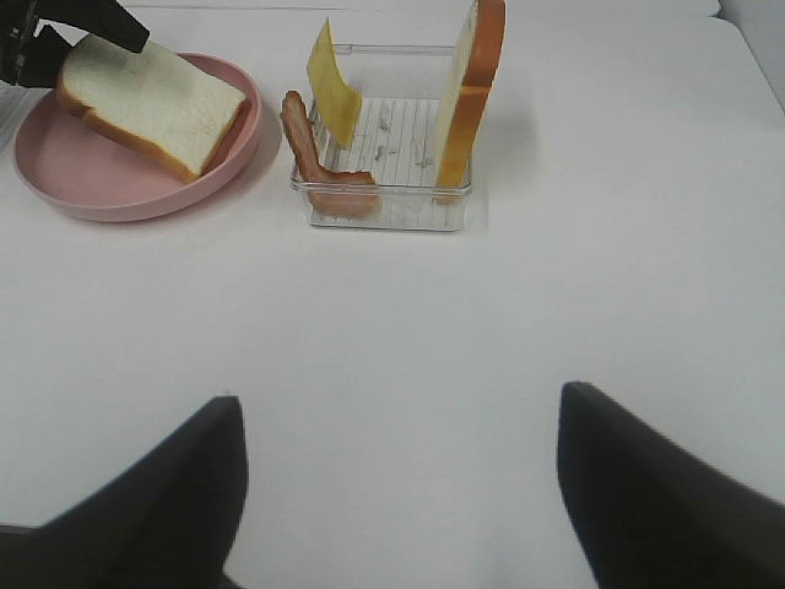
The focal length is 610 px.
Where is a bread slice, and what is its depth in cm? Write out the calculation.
Location: (149, 101)
Endpoints: (119, 143), (171, 52)
Size in pixels = sqrt((171 - 119)**2 + (143 - 52)**2) = 105 px
Actual size ~ 9.0 cm
Distance = focal length * actual size / size in pixels = 610 * 9.0 / 105 = 52.3 cm
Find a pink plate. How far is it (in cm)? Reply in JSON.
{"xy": [86, 174], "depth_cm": 51.7}
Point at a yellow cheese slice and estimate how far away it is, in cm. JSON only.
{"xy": [339, 103], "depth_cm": 54.2}
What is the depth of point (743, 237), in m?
0.46
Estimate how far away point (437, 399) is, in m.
0.38
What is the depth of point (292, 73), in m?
0.61
